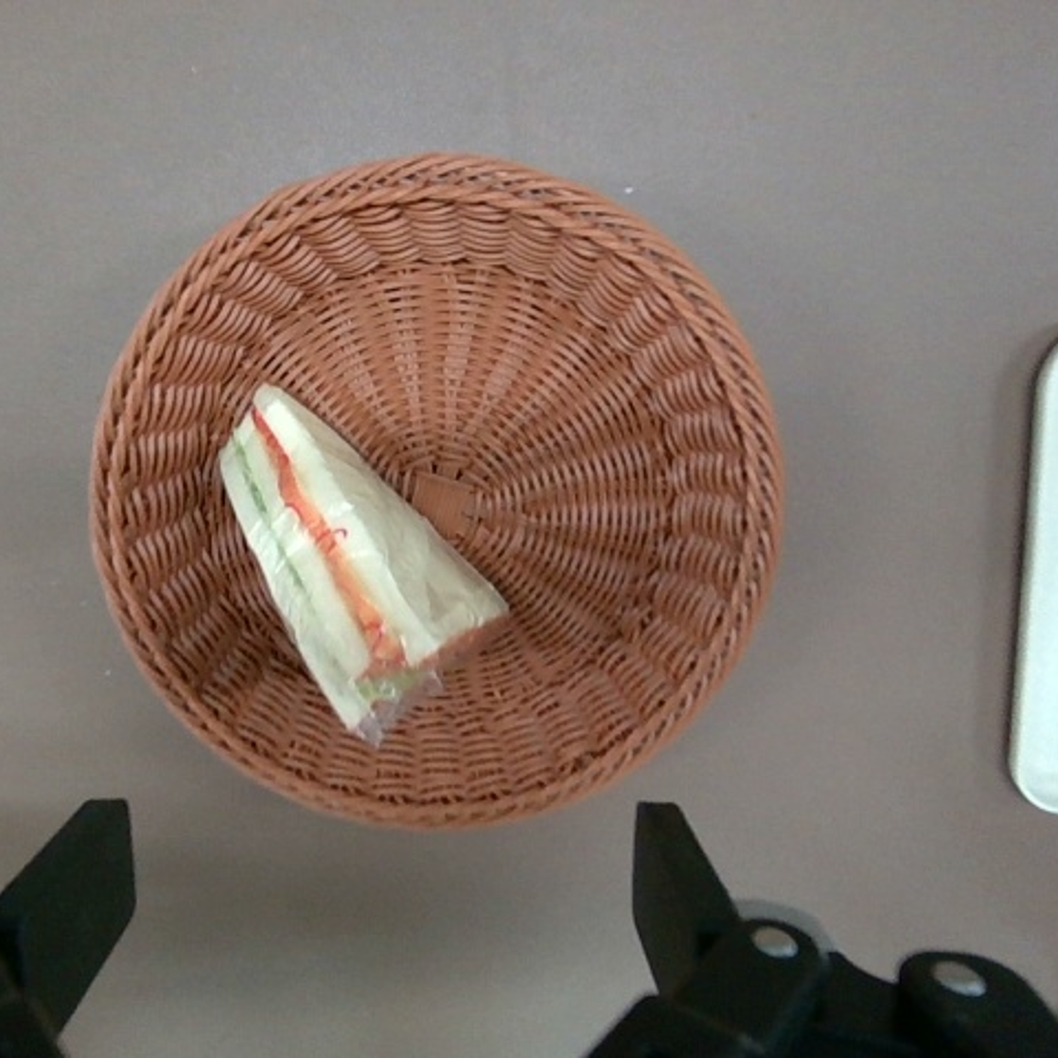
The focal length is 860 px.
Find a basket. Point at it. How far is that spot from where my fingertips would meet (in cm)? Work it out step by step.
Where the fingertips would meet: at (389, 814), depth: about 16.3 cm
Basket: at (527, 362), depth: about 38.5 cm
Ahead = object depth - fingertip depth = 38.5 - 16.3 = 22.2 cm
Right of the fingertips: about 4.6 cm
Down from the fingertips: about -13.2 cm
Total distance = sqrt(ahead^2 + right^2 + down^2) = sqrt(22.2^2 + 4.6^2 + (-13.2)^2) = 26.2 cm
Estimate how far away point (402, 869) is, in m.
0.473
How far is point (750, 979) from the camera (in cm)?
9.6
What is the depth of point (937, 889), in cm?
48.4
